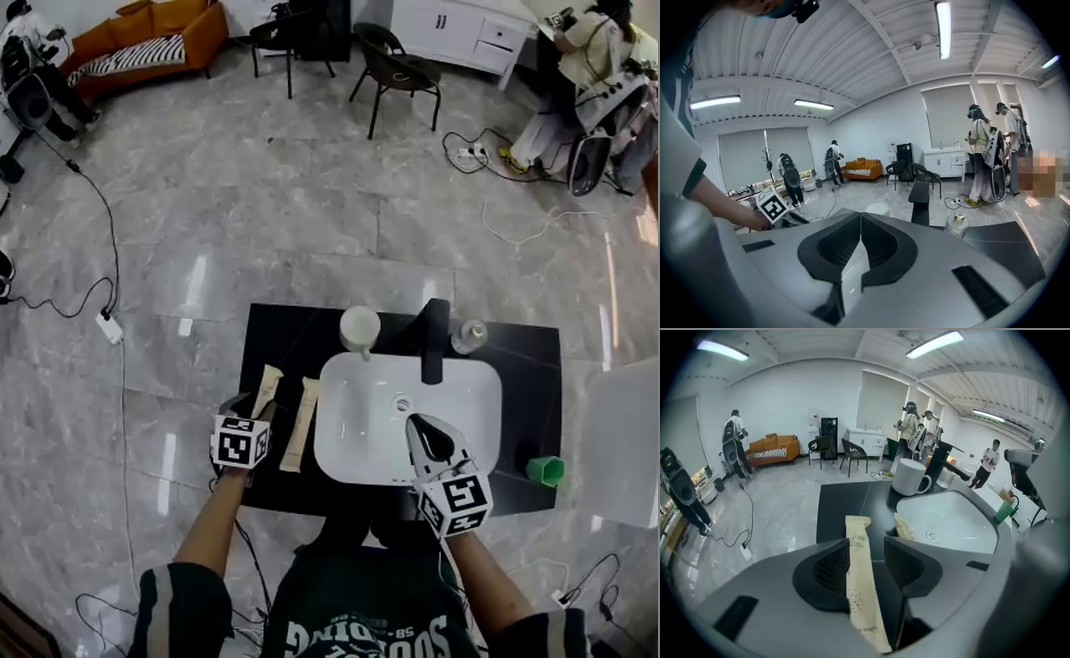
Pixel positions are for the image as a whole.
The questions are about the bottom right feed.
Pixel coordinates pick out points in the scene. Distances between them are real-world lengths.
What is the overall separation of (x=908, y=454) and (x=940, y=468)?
150.8 centimetres

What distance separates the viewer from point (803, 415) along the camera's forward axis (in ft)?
5.828

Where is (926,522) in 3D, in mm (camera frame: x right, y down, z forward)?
(169, 84, 238)

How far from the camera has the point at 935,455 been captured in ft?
0.944

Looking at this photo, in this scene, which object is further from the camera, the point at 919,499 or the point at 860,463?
the point at 860,463

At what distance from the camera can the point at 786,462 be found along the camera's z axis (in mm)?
2010

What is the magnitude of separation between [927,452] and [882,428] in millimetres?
1539

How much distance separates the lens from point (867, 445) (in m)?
2.360

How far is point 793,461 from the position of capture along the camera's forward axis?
205.8 centimetres

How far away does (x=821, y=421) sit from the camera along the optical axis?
5.772 feet

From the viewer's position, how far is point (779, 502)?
3.564 ft

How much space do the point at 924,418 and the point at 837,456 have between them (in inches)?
135.82

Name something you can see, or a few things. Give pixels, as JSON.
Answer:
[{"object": "wrapped toothbrush", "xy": [857, 537]}]

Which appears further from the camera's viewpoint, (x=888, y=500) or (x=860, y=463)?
(x=860, y=463)

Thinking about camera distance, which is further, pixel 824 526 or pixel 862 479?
pixel 862 479

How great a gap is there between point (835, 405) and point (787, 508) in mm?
2558

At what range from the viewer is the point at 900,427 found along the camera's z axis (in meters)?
1.473

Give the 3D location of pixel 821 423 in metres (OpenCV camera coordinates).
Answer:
(-1.067, -1.612, 1.885)
